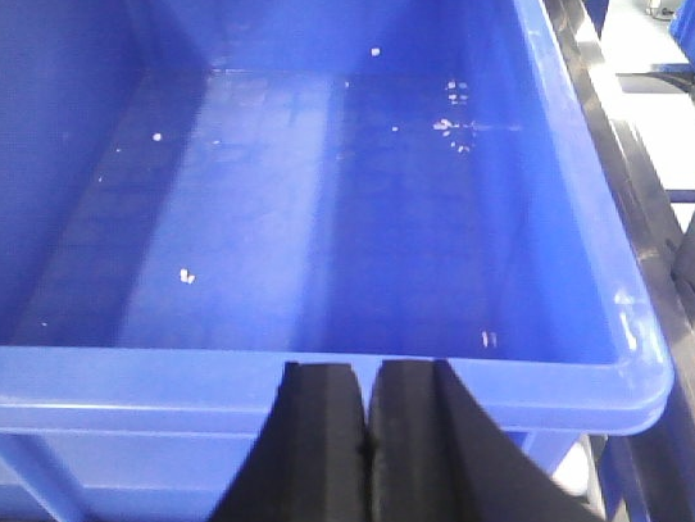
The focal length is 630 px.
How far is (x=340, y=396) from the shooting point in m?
0.097

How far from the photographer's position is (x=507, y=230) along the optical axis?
39.2 cm

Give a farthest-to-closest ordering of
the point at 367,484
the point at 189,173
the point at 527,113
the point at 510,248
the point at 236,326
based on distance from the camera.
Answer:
1. the point at 189,173
2. the point at 236,326
3. the point at 510,248
4. the point at 527,113
5. the point at 367,484

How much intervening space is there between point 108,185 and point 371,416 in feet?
1.566

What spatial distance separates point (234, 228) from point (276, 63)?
0.735 ft

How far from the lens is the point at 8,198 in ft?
1.346

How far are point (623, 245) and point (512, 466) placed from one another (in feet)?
0.604

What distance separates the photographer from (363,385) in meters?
0.208

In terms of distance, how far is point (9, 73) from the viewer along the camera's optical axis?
1.338 ft

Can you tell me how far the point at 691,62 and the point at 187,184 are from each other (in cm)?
88.6

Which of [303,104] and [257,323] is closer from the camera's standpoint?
[257,323]

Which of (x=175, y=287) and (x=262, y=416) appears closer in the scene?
(x=262, y=416)

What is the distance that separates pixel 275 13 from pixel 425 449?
1.872 ft

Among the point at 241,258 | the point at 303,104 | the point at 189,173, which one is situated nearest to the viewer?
the point at 241,258

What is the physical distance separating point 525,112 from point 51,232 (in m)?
0.340

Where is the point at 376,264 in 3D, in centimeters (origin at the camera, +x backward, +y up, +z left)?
(-46.1, -0.3, -2.1)

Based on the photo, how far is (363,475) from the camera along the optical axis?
83mm

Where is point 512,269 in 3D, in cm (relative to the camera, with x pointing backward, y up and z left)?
(-37.2, -0.5, -9.8)

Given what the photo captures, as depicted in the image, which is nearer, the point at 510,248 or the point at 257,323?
the point at 510,248

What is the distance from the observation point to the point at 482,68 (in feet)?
1.642

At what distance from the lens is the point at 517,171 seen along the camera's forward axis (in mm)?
364

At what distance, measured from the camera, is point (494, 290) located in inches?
16.79

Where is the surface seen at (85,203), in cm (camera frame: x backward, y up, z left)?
(-50.5, 4.6, 20.6)
